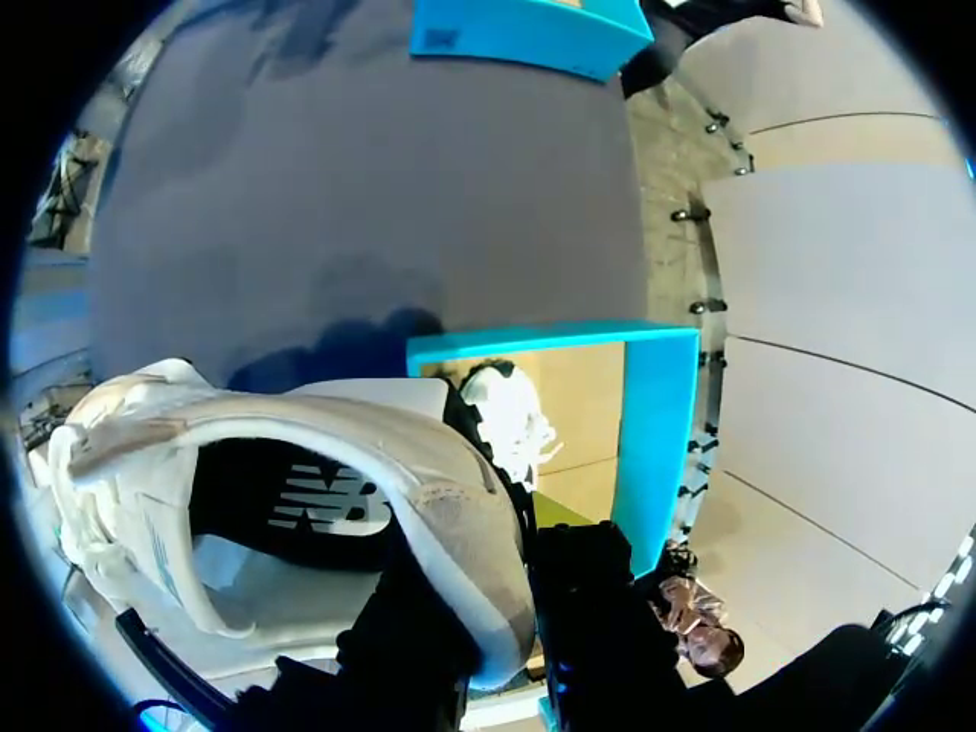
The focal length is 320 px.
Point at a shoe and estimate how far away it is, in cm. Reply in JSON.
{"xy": [516, 430], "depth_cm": 33.6}
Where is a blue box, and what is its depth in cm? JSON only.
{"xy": [659, 351], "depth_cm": 37.3}
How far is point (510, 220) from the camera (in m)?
0.36
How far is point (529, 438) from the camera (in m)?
0.34
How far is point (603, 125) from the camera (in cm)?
36.0
